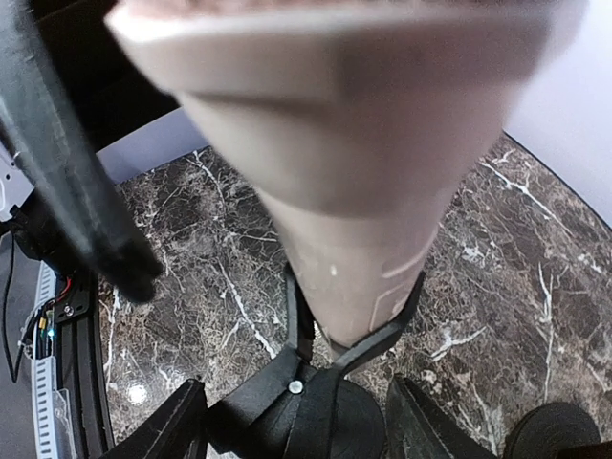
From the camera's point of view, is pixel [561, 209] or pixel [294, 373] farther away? pixel [561, 209]
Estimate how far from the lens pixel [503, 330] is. 0.29 m
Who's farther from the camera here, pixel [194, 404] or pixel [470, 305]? pixel [470, 305]
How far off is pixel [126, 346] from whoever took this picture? 0.34 m
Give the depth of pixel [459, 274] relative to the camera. 0.34 m
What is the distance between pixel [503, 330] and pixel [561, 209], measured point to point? 0.23 m
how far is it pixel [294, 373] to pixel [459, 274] 0.31 m
